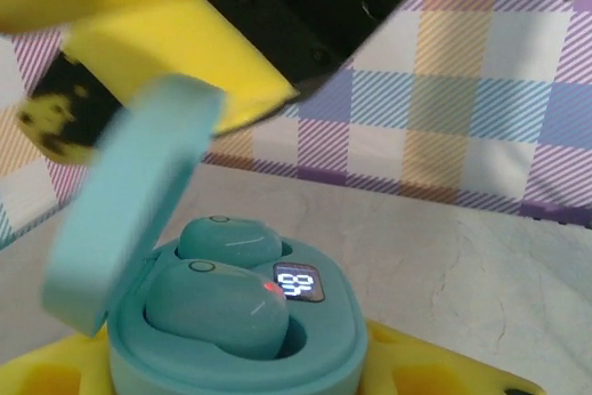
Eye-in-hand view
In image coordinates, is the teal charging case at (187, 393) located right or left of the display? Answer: left
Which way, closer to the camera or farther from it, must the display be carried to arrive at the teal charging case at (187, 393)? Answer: closer
